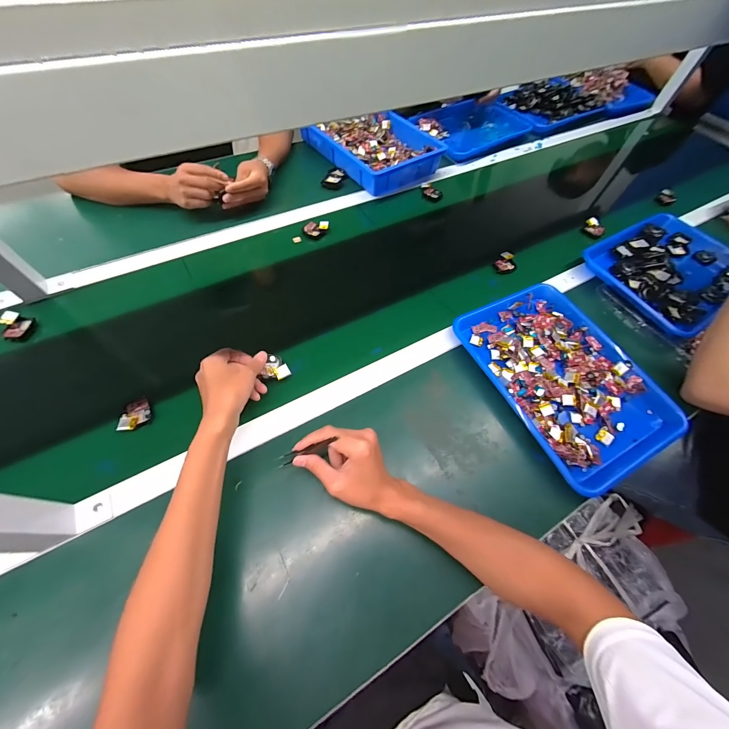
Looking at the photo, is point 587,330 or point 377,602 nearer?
point 377,602

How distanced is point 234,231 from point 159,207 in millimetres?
220

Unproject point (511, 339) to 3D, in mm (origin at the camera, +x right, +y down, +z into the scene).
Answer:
(255, -42, 537)

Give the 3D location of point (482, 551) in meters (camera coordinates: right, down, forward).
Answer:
(0.137, 0.217, 0.360)

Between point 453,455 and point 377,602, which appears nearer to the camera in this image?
point 377,602

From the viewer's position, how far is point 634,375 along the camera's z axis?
1.701 feet

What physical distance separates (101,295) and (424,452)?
0.71 m

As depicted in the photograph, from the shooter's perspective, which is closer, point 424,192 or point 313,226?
point 313,226

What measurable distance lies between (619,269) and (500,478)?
0.50 m

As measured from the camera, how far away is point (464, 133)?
100.7 centimetres

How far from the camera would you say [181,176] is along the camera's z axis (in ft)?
2.00

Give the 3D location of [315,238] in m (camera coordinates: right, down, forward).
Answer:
(-0.108, -0.277, 0.679)

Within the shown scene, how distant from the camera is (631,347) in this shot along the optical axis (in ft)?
2.05

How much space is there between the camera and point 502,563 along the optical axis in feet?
1.16

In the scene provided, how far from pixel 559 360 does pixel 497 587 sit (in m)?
0.37

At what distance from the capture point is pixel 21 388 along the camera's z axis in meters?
0.61

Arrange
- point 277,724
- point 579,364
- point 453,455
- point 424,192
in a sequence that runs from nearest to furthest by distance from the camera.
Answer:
1. point 277,724
2. point 453,455
3. point 579,364
4. point 424,192

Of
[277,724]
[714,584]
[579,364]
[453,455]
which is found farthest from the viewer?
[714,584]

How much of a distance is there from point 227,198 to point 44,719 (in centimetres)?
78.1

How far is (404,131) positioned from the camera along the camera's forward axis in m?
0.85

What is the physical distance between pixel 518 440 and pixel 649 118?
1.42 m

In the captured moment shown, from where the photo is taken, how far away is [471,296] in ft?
2.10

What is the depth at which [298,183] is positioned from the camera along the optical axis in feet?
2.54
